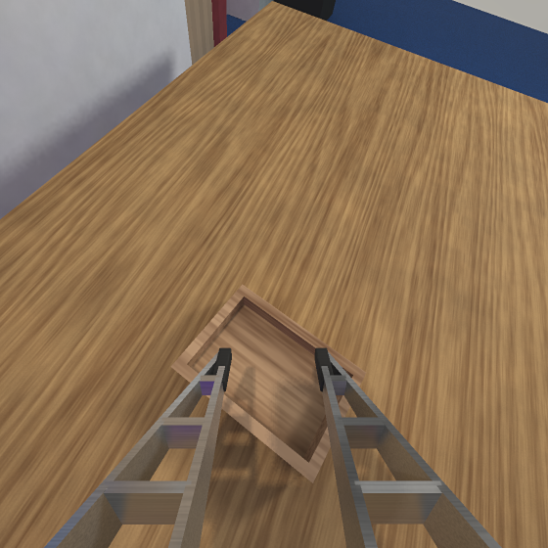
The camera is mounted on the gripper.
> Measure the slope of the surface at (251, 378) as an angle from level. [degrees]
0 degrees
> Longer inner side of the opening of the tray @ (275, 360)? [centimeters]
11 cm
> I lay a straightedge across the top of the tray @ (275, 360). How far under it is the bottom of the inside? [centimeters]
2 cm
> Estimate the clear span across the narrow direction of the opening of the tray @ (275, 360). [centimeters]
7 cm
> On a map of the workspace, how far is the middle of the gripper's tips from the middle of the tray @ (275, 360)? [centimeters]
1 cm
